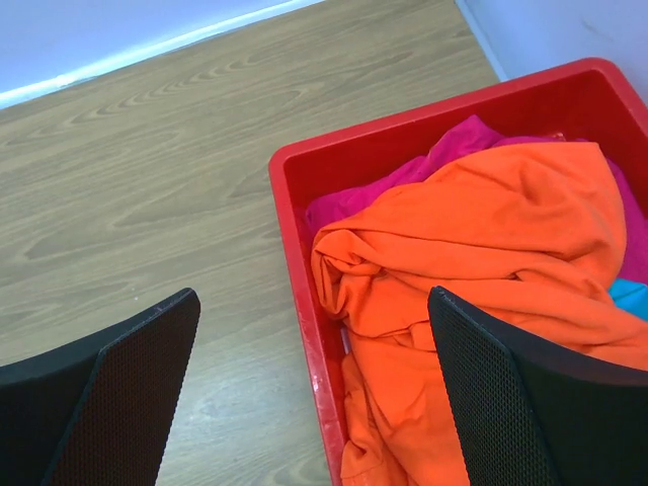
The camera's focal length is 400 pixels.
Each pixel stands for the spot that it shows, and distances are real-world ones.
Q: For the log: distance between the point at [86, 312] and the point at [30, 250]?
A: around 11.4 cm
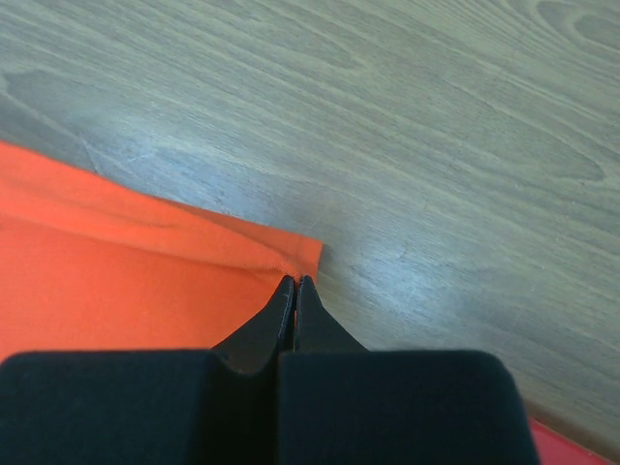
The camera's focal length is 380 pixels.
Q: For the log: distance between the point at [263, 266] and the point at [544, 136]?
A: around 17.3 cm
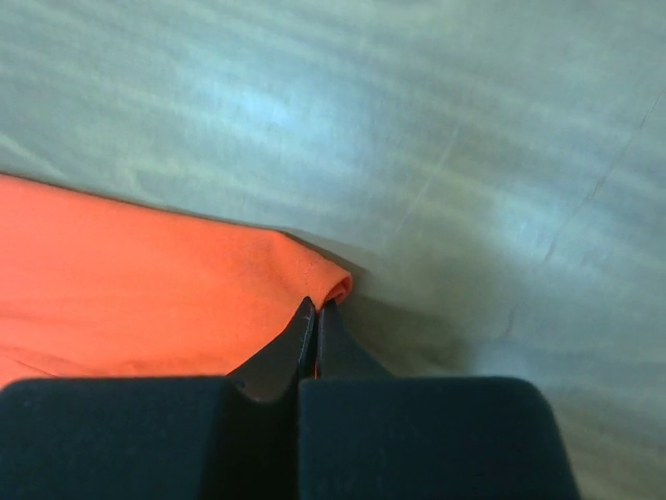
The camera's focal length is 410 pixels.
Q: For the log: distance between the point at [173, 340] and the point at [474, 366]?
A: around 12.1 cm
